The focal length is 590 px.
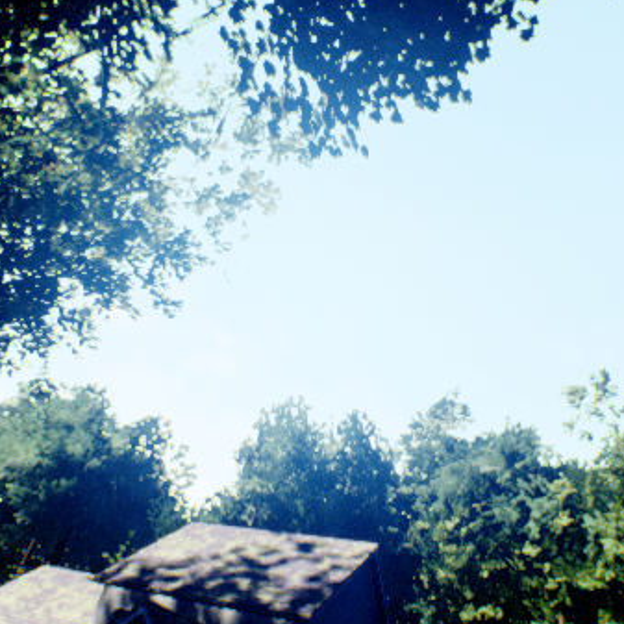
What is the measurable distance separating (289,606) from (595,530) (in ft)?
128

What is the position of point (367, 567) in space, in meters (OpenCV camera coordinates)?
(2.71, 12.25, 29.00)

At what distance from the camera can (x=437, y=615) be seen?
203 feet

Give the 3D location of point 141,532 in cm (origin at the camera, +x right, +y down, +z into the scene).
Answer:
(-2191, 2833, 7826)

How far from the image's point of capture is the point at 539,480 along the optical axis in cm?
5699

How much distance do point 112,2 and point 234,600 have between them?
73.1 ft

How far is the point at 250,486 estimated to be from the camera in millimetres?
60682

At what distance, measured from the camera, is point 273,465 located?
210 ft

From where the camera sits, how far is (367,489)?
68.8 metres

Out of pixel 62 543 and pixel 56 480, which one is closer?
pixel 56 480

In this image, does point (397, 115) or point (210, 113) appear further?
point (210, 113)

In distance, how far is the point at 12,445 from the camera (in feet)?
236

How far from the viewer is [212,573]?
27.3 meters

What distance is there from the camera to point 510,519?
198ft

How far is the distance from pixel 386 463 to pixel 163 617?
51.7 meters

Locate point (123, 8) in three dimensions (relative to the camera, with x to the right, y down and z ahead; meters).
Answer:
(-3.81, -6.15, 11.82)

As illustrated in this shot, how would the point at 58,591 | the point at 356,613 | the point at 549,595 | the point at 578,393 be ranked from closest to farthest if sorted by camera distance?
the point at 356,613
the point at 578,393
the point at 58,591
the point at 549,595

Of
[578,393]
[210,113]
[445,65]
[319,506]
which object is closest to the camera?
[445,65]

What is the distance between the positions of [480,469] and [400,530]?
12.0 m

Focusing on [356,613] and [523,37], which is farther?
[356,613]

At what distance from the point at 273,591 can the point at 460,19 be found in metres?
22.9

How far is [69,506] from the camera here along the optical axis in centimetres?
7858

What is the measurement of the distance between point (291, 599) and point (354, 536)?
41803 mm
